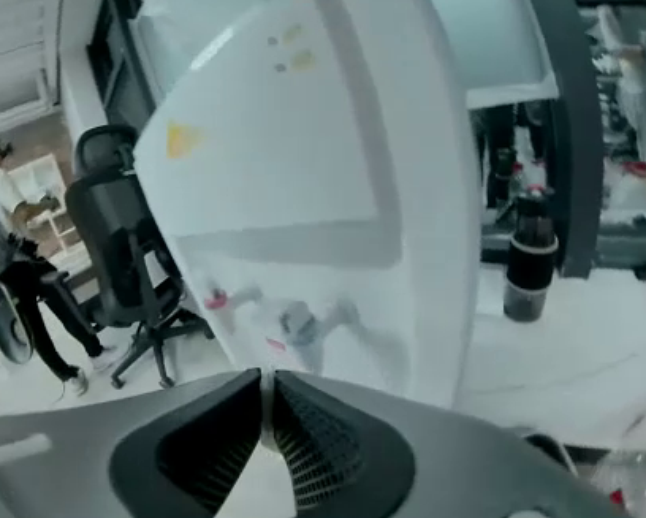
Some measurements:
**How far does the dispenser at 282,159 lie from the point of view of this shot? Give it in cm. No need to be exact. Reply in plain English.**
The dispenser at 282,159 is at a depth of 10 cm.

**Of the spot at 65,203 and the spot at 319,198, which one is farther from the camera? Reply in plain English.**
Depth comparison of the spot at 319,198 and the spot at 65,203: the farther is the spot at 65,203.

**So how far is the spot at 65,203 from the dispenser at 282,159? Give it in cm. No need to be exact. Reply in plain English.**
The vector from the spot at 65,203 to the dispenser at 282,159 has a length of 88 cm.

**Tell me the distance from the viewpoint to the spot at 78,144. Give it in cm. No need to be exact. Reply in plain English.**
As far as I can tell, the spot at 78,144 is 50 cm from the camera.

**What's the depth of the spot at 357,99 in this frame? Give it in cm. No need to be exact. Reply in plain English.**
The estimated depth of the spot at 357,99 from the camera is 7 cm.

**Estimate depth: the spot at 51,303. Give it in cm. No need to be exact. Reply in plain English.**
Relative to the camera, the spot at 51,303 sits at a depth of 65 cm.

